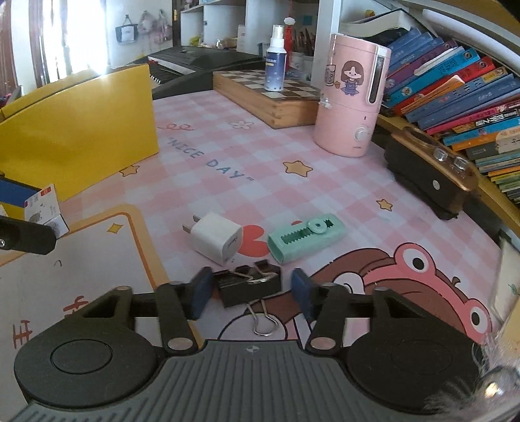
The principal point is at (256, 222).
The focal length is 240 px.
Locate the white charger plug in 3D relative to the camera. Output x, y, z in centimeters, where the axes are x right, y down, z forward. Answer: -2.3, 1.6, 16.0
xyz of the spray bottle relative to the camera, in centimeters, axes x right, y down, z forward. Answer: 3.9, -24.1, 32.6
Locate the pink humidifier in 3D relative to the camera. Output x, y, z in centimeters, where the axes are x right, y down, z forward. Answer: 12.0, -14.1, 25.0
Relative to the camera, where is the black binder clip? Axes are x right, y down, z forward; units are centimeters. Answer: 0.0, 4.3, 14.3
